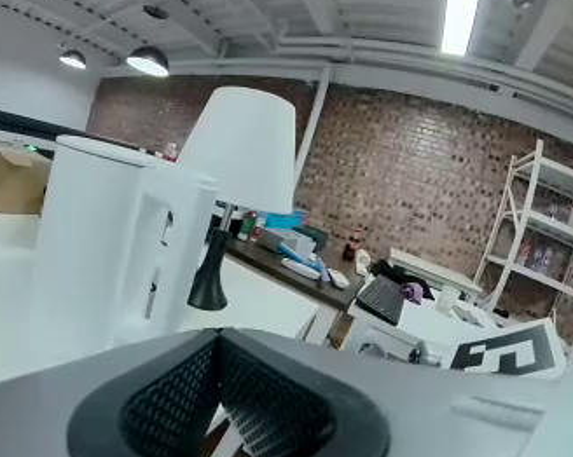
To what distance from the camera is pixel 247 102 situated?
348 mm

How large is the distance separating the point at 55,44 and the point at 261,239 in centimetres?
579.4

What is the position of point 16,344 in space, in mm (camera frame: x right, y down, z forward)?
(-267, 133, 172)

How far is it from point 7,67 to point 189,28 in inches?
138.97

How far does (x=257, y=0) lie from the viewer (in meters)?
2.304

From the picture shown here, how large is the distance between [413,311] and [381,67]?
9.548 feet

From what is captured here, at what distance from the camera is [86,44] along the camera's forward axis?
352.7 cm

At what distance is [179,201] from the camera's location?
188 millimetres

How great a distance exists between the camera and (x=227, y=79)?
3.446 metres

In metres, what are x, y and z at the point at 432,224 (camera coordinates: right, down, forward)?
(1.493, -0.027, 2.687)

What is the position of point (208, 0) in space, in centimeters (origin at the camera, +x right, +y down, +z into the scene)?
(-78.1, -278.9, 246.0)

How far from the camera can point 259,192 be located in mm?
358

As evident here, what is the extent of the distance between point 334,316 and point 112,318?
0.649 metres

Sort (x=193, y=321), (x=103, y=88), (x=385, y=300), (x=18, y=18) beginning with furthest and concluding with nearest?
1. (x=103, y=88)
2. (x=18, y=18)
3. (x=385, y=300)
4. (x=193, y=321)

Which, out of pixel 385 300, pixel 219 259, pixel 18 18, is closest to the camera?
pixel 219 259

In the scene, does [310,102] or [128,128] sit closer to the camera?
[310,102]

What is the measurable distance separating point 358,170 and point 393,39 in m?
1.561

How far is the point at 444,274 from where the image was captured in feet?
7.326

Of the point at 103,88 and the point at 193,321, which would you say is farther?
the point at 103,88

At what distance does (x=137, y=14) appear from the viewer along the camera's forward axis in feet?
9.176

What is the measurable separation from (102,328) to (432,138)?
3.162 m

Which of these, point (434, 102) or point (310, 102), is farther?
point (310, 102)

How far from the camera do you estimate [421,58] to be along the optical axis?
2.273m
